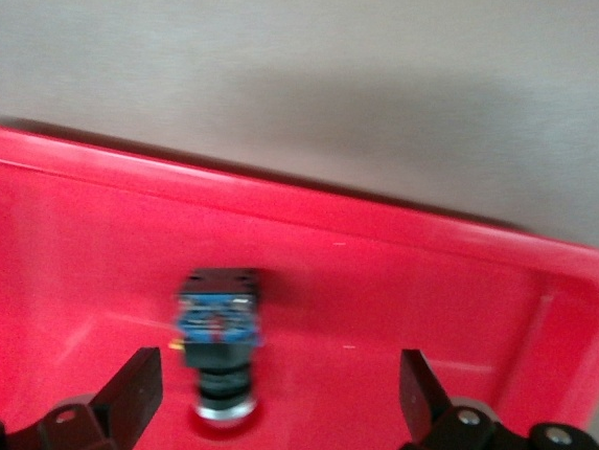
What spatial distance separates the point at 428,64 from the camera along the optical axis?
0.567ft

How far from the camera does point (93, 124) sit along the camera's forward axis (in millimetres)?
180

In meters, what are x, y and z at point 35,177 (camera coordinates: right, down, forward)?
(-0.122, -0.022, 0.188)

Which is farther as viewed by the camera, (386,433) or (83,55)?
(386,433)

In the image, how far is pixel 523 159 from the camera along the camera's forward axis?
0.609ft

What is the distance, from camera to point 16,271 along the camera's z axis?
203 millimetres

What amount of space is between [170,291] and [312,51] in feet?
0.437

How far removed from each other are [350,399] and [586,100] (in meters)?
0.190

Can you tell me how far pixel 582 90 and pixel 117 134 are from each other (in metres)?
0.209

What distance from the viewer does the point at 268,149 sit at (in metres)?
0.184

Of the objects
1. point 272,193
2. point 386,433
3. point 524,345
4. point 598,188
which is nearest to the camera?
point 272,193

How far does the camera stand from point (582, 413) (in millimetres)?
196

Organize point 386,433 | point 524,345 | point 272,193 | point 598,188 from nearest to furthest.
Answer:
point 272,193
point 598,188
point 524,345
point 386,433

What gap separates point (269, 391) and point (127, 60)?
0.593ft

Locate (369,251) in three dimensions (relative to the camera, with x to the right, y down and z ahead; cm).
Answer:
(3.4, 1.3, 19.9)

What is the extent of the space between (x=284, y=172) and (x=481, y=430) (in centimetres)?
12.7

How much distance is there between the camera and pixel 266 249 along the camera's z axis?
0.653 ft

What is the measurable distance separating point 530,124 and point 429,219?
0.070m

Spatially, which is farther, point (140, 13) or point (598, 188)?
point (598, 188)

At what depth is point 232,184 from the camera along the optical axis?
0.532 ft

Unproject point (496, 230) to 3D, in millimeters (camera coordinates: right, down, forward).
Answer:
(81, 2, 165)

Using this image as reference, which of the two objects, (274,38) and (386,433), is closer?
(274,38)

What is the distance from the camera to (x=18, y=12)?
0.167 meters
